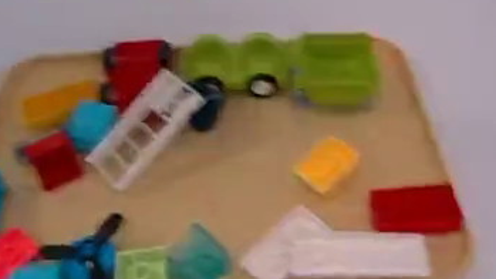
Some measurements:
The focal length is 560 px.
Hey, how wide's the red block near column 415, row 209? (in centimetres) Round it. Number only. 4
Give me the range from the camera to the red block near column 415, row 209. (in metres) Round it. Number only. 0.41
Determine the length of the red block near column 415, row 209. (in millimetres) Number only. 67
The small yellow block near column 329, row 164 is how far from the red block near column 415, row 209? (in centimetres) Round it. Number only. 8
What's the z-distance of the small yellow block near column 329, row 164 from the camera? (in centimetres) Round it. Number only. 44
